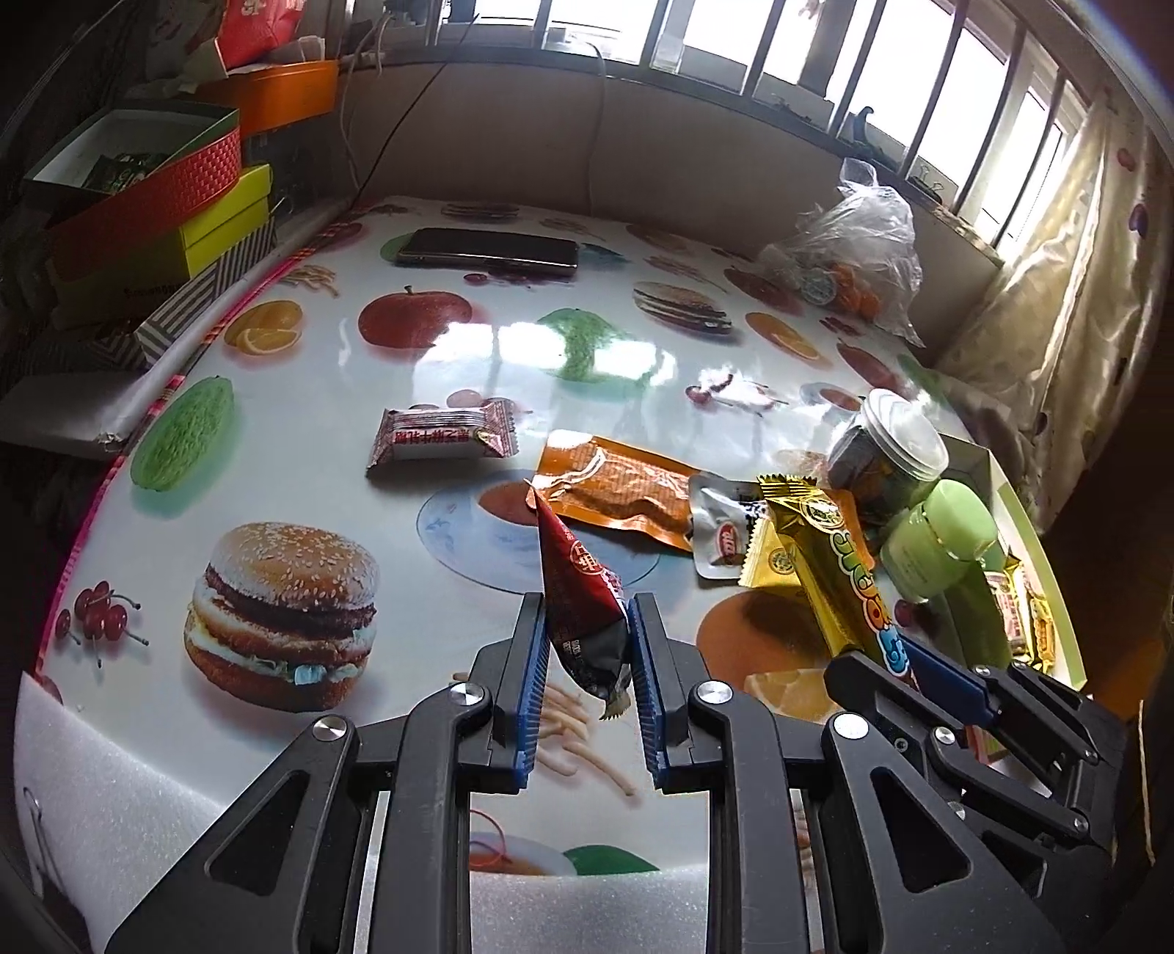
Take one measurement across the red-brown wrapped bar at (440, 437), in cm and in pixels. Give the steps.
Real size ≈ 2.5 cm
Edge pixels: (436, 407), (443, 458)
Size in pixels = √((443 − 436)² + (458 − 407)²) = 51 px
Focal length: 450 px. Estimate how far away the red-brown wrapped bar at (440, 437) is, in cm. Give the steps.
Depth = focal length × real size / size in pixels = 450 × 2.5 / 51 = 22.1 cm
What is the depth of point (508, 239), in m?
0.376
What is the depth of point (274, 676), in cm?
13.5
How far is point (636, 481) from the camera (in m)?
0.220
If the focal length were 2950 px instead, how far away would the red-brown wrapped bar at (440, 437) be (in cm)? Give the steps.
Depth = focal length × real size / size in pixels = 2950 × 2.5 / 51 = 144.6 cm
